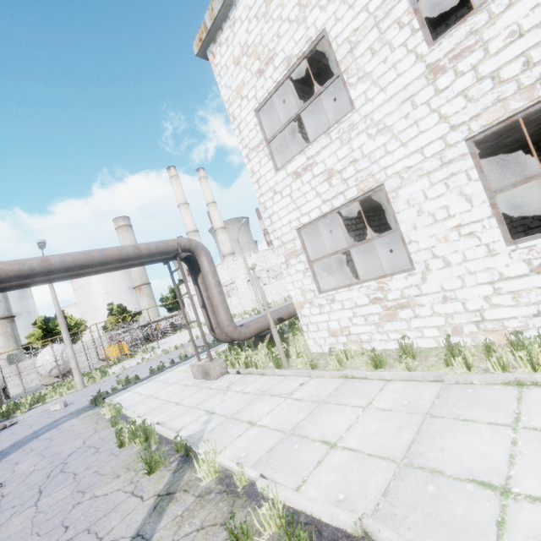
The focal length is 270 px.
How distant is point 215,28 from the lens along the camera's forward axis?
28.8 feet

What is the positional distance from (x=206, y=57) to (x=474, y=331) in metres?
11.8

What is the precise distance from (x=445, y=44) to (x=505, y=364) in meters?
5.73

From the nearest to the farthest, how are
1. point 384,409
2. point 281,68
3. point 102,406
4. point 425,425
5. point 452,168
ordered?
point 425,425 < point 384,409 < point 452,168 < point 281,68 < point 102,406

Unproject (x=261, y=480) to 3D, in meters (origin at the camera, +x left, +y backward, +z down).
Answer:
(0.12, -3.57, 2.77)

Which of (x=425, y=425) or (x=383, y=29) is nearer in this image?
(x=425, y=425)

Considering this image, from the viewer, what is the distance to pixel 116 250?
862cm

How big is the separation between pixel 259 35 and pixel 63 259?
8.51 m

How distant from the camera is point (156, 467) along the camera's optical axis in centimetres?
497

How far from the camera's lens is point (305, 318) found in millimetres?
8773

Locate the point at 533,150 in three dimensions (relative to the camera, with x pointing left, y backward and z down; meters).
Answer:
(-10.54, -10.83, -4.79)

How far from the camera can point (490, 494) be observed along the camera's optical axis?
8.37 ft

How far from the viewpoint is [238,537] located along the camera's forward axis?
114 inches

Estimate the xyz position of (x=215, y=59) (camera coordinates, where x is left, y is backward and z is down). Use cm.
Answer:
(186, -925, -721)

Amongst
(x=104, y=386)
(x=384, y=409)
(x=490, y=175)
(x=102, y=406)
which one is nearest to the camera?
(x=384, y=409)

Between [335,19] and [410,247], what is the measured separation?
552 centimetres

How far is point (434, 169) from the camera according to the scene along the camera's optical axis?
17.9 feet

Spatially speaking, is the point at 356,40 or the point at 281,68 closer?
the point at 356,40

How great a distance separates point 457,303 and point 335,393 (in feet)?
10.4

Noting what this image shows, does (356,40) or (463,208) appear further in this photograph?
(356,40)

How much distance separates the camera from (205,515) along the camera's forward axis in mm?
3500

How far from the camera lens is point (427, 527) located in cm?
245

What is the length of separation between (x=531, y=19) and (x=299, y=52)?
468 centimetres
